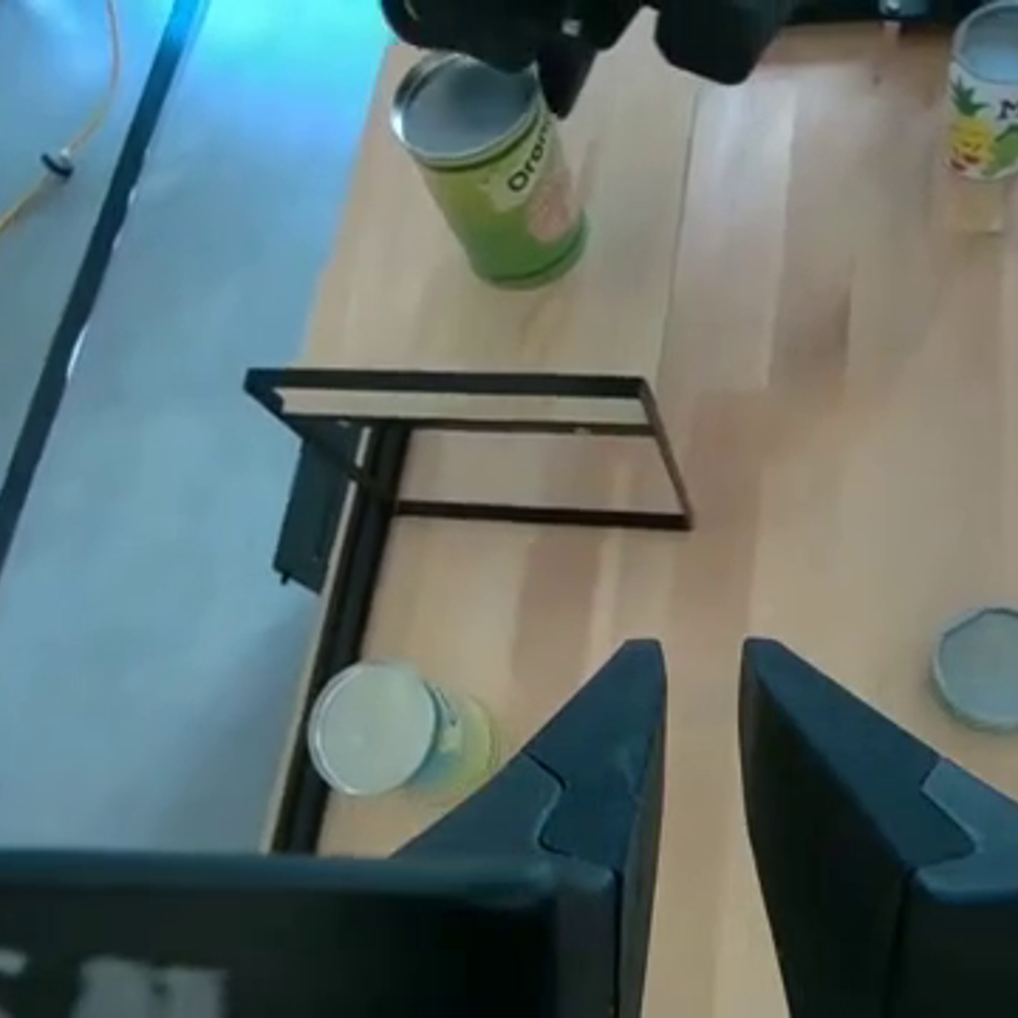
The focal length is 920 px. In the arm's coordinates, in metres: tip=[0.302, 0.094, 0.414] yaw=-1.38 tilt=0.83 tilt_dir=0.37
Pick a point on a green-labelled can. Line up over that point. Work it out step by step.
Green-labelled can: at (473, 123)
Going straight down, the gripper lands at: (788, 903)
Offset right in the image ≈ -0.101 m
Offset up in the image ≈ 0.298 m
Image right, in the arm's axes = (cos(yaw), sin(yaw)) = (cos(-1.38), sin(-1.38)) = (0.190, -0.982)
Image up, in the arm's axes = (-sin(yaw), cos(yaw)) = (0.982, 0.190)
Move = offset right * image right + offset up * image up = -0.101 * (0.190, -0.982) + 0.298 * (0.982, 0.190) = (0.273, 0.156) m
Target = tip + move = (0.302, 0.094) + (0.273, 0.156) = (0.575, 0.250) m
Length of the move = sqrt(0.273^2 + 0.156^2) = 0.314 m
Lined up before moving (within 0.02 m)? 0.314 >= 0.02, so no
